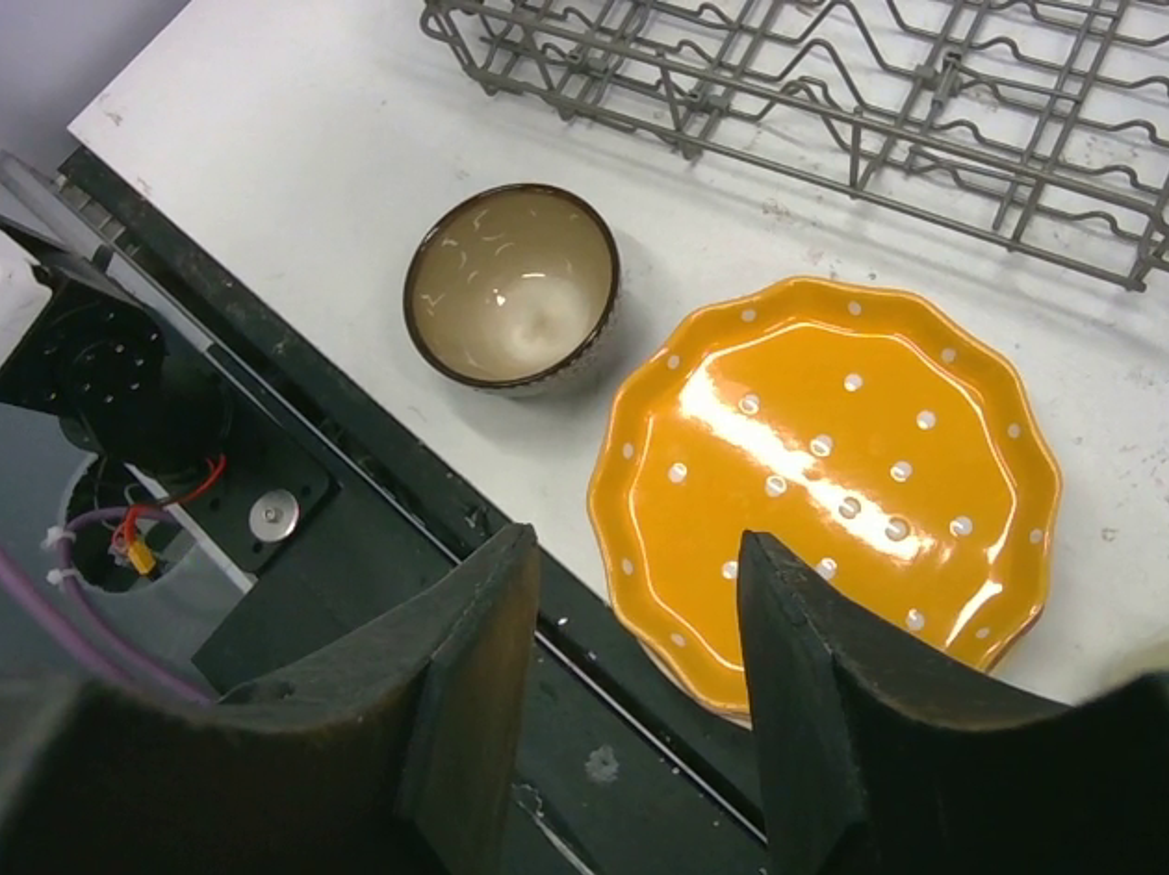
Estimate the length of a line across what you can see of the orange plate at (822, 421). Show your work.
True size ~ 19.2 cm
Opposite edges: (595, 532), (1043, 443)
Apparent size = sqrt((1043 - 595)**2 + (532 - 443)**2) = 457 px
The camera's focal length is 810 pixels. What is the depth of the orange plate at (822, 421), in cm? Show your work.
Depth = focal length * true size / apparent size = 810 * 19.2 / 457 = 34.0 cm
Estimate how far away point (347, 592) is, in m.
0.432
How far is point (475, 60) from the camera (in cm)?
52.3
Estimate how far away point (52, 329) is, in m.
0.341
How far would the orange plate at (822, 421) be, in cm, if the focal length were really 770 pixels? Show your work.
Depth = focal length * true size / apparent size = 770 * 19.2 / 457 = 32.4 cm
